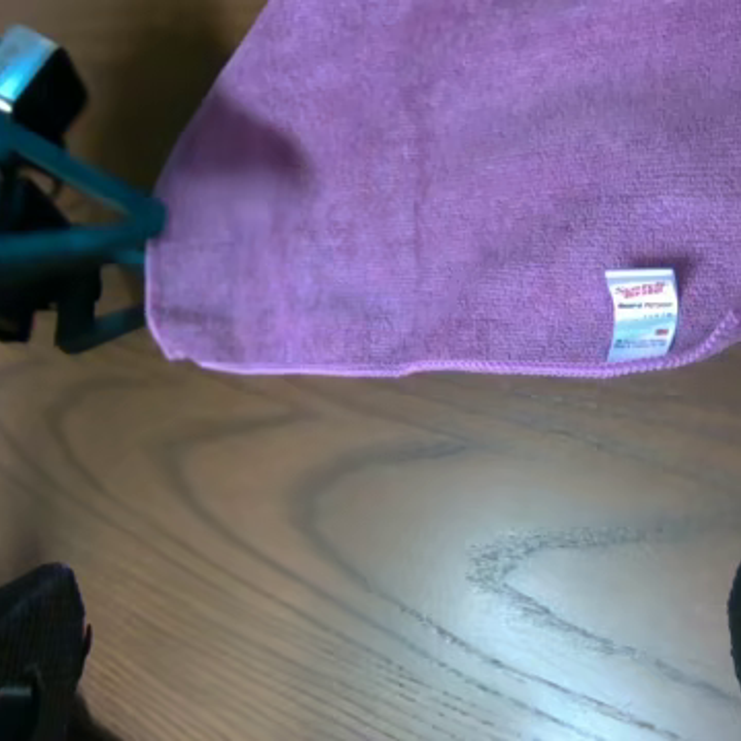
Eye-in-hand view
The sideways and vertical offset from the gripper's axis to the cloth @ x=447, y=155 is 2.1 cm to the right and 3.7 cm up.
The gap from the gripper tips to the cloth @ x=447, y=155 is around 21.4 cm.
